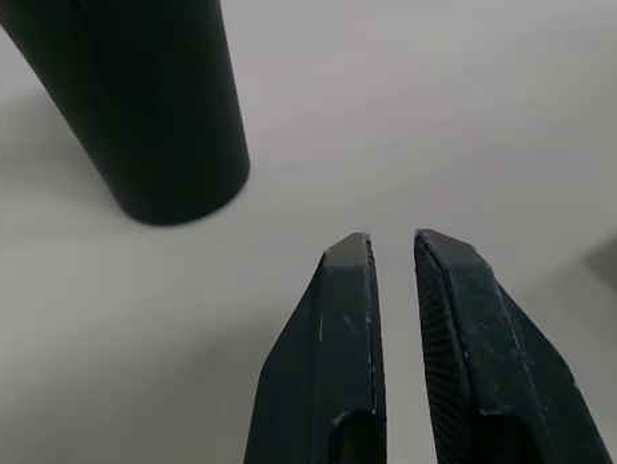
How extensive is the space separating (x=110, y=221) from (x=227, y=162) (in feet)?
0.192

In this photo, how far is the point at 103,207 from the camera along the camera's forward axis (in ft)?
0.789

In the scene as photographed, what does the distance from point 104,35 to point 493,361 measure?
6.02 inches

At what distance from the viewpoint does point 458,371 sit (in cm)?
6.2

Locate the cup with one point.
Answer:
[144,55]

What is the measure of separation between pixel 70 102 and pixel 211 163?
56 millimetres

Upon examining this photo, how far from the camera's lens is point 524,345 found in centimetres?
6.5

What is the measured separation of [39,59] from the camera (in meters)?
0.176

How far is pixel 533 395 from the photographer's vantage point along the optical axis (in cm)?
5.9

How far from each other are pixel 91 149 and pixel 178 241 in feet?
0.163

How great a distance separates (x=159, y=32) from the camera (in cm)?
16.9

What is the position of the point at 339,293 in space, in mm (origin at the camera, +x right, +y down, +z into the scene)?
(5, 9, 75)

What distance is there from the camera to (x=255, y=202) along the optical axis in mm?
231

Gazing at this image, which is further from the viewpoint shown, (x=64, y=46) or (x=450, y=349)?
(x=64, y=46)

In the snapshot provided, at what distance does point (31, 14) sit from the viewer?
158mm

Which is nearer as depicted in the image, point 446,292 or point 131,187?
point 446,292

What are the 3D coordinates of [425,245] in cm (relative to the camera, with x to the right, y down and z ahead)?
(1.9, 0.2, 8.5)

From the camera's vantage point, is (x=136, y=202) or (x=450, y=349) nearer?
(x=450, y=349)
